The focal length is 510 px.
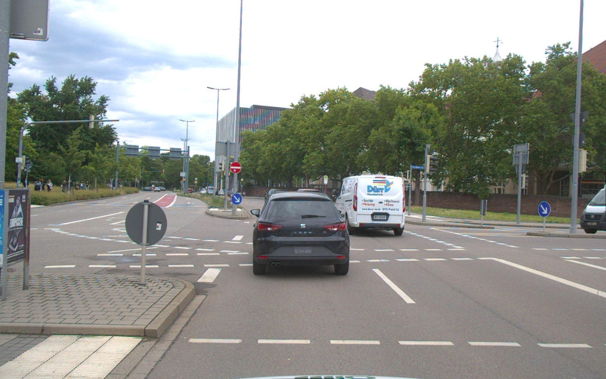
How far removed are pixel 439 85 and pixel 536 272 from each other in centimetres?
6045

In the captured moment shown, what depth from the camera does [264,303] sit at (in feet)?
23.2

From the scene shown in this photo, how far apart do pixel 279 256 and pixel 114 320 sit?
9.86 ft

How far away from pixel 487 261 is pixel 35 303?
9127 mm

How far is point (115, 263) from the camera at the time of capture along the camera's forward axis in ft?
34.1

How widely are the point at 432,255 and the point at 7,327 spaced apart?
9570 mm

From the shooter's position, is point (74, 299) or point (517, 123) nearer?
point (74, 299)

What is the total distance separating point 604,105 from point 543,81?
286 inches

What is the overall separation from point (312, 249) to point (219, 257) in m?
4.28

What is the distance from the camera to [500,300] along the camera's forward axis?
742 centimetres

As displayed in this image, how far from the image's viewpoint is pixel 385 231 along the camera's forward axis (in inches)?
642

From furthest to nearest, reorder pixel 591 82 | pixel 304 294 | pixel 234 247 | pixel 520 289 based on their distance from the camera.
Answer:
pixel 591 82 → pixel 234 247 → pixel 520 289 → pixel 304 294

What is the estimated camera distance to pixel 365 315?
6547mm

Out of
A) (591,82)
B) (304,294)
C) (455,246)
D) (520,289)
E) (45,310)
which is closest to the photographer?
(45,310)

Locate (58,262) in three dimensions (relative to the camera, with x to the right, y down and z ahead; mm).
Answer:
(-5123, 1482, 10463)

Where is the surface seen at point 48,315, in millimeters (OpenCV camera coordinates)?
(-2900, 1367, 5687)

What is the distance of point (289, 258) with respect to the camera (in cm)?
789

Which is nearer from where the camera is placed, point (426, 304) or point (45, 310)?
point (45, 310)

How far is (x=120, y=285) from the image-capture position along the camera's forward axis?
24.0ft

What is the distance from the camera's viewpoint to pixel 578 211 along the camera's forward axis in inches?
781

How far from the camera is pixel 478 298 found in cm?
763

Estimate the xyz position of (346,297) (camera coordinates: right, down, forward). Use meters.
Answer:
(0.57, 1.57, 7.57)

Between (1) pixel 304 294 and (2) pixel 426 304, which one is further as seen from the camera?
(1) pixel 304 294
